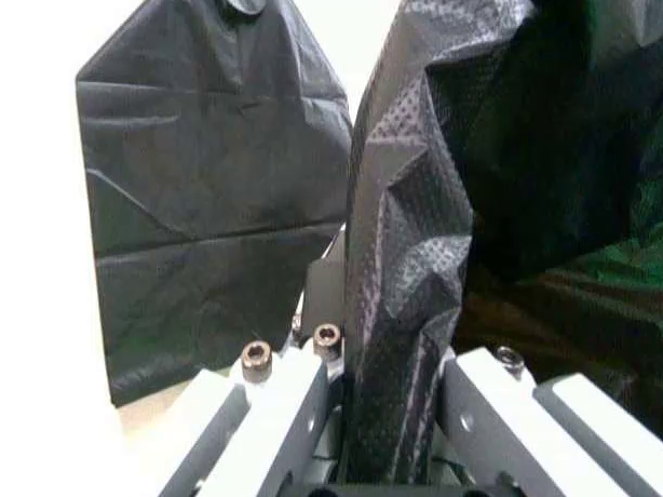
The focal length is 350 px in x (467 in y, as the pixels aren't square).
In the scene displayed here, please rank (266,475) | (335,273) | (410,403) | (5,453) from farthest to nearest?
1. (5,453)
2. (335,273)
3. (410,403)
4. (266,475)

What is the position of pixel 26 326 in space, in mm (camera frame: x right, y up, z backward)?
(-288, -55, -324)

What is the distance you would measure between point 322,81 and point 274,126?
8.0 centimetres

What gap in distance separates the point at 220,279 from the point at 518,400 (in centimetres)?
36.1

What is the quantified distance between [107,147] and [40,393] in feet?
0.640

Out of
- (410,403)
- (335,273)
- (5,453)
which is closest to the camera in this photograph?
(410,403)

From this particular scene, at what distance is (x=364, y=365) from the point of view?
0.083m

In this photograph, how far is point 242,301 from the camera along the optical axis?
0.408 meters

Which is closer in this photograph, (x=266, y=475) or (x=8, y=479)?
(x=266, y=475)

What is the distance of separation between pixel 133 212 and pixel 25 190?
0.087m

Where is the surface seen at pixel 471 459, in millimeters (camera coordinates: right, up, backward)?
(32, -36, -80)

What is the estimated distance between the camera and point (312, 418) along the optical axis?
8.1 cm

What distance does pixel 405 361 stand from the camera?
0.268 ft

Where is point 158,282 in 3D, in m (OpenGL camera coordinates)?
(-0.180, -0.027, -0.361)

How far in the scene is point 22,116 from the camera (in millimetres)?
304

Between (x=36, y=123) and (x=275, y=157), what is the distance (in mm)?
225

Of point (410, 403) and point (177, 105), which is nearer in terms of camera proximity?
point (410, 403)

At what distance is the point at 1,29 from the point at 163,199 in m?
0.159

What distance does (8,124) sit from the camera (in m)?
0.300

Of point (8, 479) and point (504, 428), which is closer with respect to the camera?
point (504, 428)

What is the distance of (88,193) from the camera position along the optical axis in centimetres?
32.2

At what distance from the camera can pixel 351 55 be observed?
474 mm

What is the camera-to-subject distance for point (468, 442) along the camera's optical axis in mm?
81
